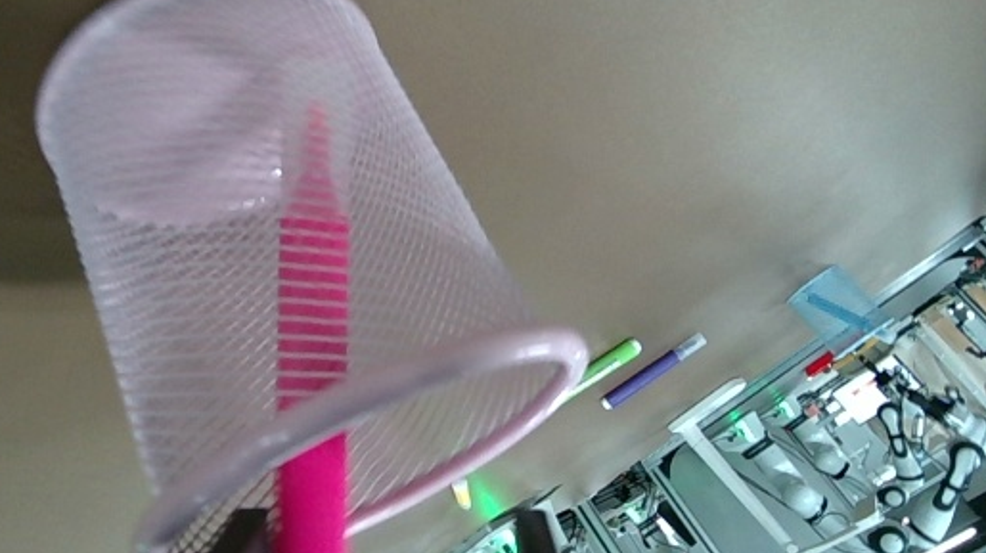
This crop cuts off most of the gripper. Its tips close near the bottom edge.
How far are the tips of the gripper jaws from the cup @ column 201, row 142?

3.8 in

